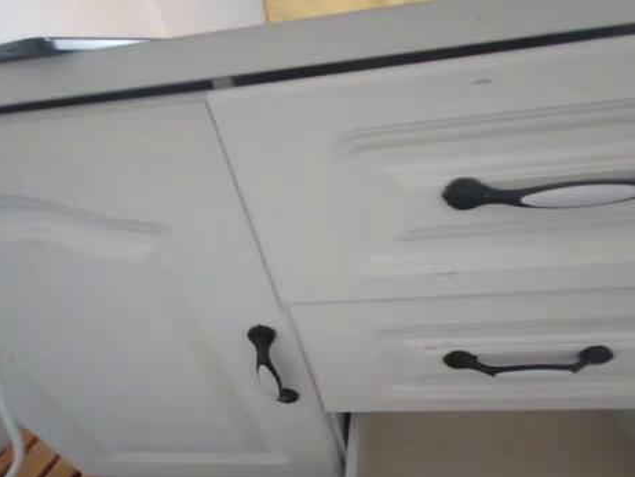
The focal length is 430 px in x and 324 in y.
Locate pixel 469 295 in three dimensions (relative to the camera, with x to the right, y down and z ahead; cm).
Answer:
(11.7, 5.9, 31.4)

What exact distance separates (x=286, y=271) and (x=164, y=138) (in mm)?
141

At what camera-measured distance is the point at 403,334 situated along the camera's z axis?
35.6 centimetres

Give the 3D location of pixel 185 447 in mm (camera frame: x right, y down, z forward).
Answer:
(-176, 375, 532)

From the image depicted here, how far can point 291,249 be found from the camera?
0.317 m

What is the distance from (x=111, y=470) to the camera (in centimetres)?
61.3

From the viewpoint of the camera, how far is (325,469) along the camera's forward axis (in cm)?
52.9

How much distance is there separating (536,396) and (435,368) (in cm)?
12.5

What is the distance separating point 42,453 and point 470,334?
93.6cm

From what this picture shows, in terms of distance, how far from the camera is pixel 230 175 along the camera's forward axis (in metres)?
0.290

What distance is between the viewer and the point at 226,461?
538 mm

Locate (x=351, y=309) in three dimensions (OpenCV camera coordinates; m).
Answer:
(0.029, 0.080, 0.345)

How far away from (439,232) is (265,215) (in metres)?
0.119

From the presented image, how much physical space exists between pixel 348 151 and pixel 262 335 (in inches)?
8.73

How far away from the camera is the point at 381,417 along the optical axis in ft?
1.943

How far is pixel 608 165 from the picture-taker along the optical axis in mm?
240

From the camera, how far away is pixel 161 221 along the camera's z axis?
0.324 m
